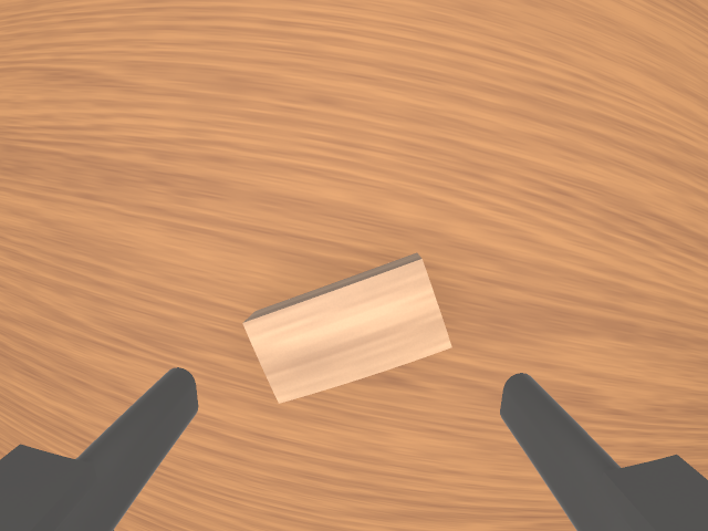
The distance from the block at (x=349, y=330) to the point at (x=443, y=215) is 6 cm.
The distance between the lens and the point at (x=443, y=215) is 18 cm.
Seen from the camera, the point at (x=365, y=6) lies at a depth of 16 cm.
In this image, the depth of the block at (x=349, y=330) is roughly 17 cm.
The camera is separated from the point at (x=509, y=89) by 17 cm.
The point at (x=660, y=429) has a depth from the camera of 19 cm.
The distance of the point at (x=183, y=24) from the point at (x=660, y=429) is about 33 cm.
